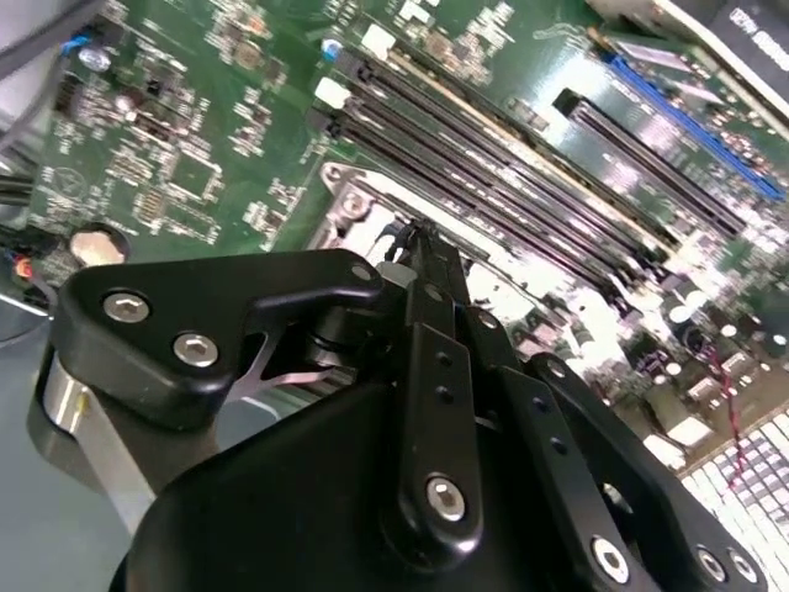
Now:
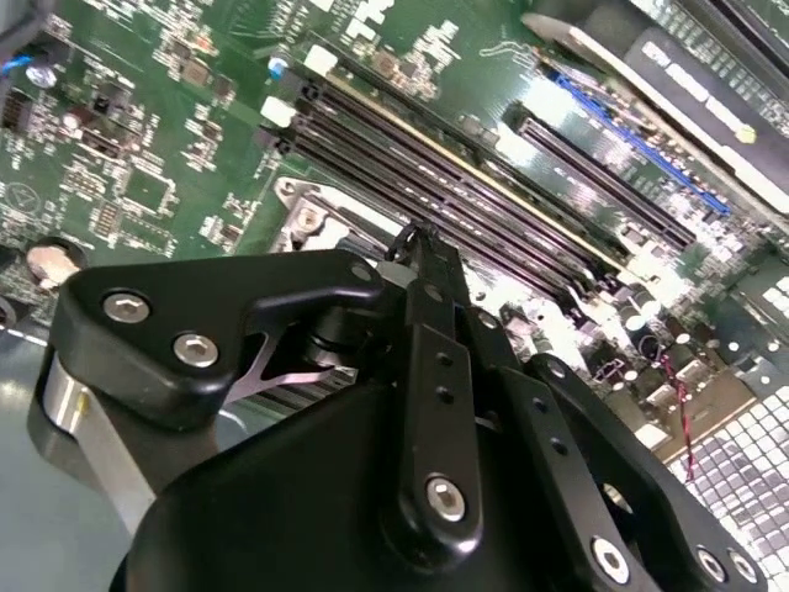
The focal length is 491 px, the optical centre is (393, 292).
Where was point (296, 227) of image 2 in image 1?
[342, 213]
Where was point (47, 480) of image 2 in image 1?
hidden
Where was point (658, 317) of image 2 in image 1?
[702, 309]
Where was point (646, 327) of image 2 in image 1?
[690, 319]
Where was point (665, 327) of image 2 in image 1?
[708, 319]
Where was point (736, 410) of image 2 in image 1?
[783, 403]
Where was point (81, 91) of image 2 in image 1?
[133, 74]
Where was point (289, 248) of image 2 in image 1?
[333, 235]
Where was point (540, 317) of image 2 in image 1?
[582, 308]
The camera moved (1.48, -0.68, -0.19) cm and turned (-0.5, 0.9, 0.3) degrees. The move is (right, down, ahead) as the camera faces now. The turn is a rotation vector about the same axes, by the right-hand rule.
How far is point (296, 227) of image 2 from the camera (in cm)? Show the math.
Match in image 1: (342, 213)
Lens distortion: small
With the camera's turn undone = (342, 213) rotated by (0.5, -0.9, -0.3) degrees = (334, 209)
Shift in x = 334 - 296 = 38 px
Pixels from centre = 334 - 393 = -59 px
Depth = (focal length × move right - pixels from centre × move ahead) / shift = (491 × 1.48 - (-59) × (-0.19)) / 38 = (726.68 - 11.21) / 38 = 715.47 / 38 = 18.8 cm
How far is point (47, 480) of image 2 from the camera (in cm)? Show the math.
Match in image 1: hidden, so can't triangulate
Depth ≈ 27.5 cm
